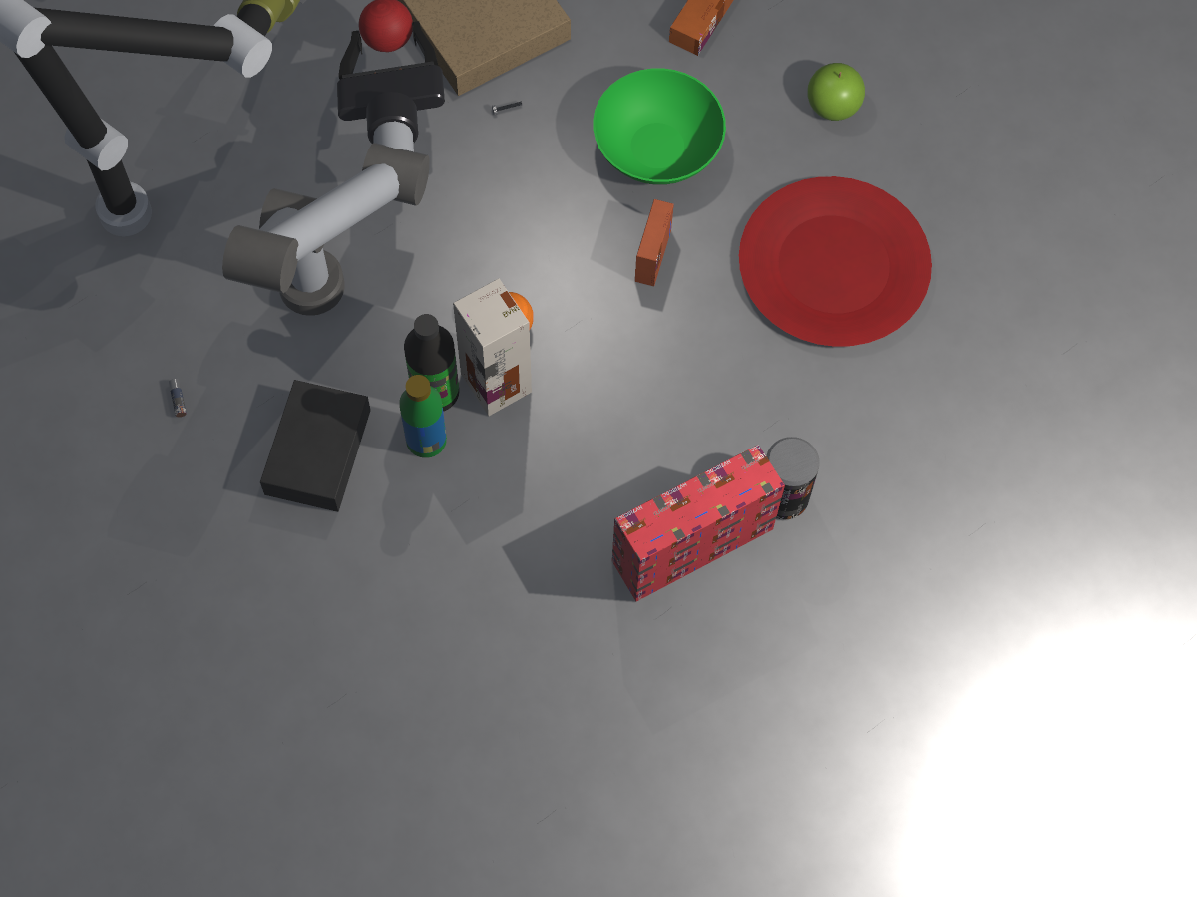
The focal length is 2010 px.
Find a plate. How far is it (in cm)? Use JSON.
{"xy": [835, 261], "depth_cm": 271.4}
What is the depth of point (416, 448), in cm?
257.0
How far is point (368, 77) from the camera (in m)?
2.683
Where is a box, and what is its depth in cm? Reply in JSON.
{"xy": [653, 242], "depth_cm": 264.3}
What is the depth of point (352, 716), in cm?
246.0
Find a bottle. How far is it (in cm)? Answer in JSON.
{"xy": [422, 418], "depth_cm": 248.6}
